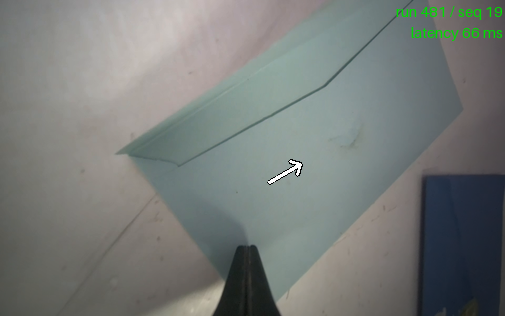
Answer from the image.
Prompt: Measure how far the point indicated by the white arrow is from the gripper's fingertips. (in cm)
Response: I'd put it at 5.7 centimeters.

